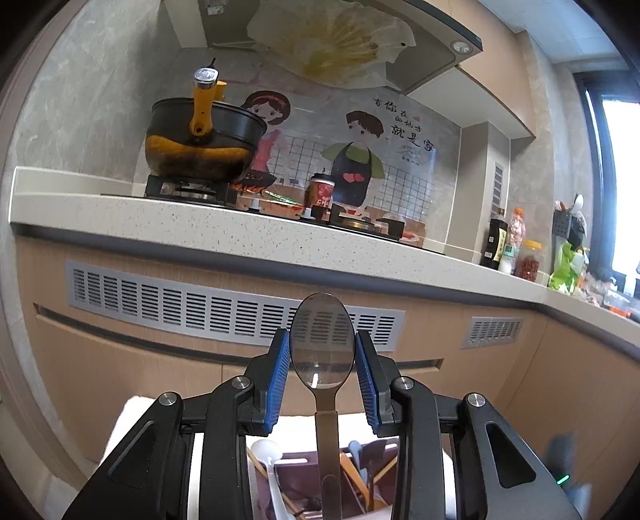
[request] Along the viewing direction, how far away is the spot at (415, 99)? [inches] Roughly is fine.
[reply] 34 inches
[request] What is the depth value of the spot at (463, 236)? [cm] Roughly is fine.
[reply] 97 centimetres
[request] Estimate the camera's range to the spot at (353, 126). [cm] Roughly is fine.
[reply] 85 centimetres
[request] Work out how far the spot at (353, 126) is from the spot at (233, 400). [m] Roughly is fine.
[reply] 1.01 metres
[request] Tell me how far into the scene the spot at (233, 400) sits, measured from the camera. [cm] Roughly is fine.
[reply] 8 centimetres
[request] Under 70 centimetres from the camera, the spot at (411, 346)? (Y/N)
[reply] Y
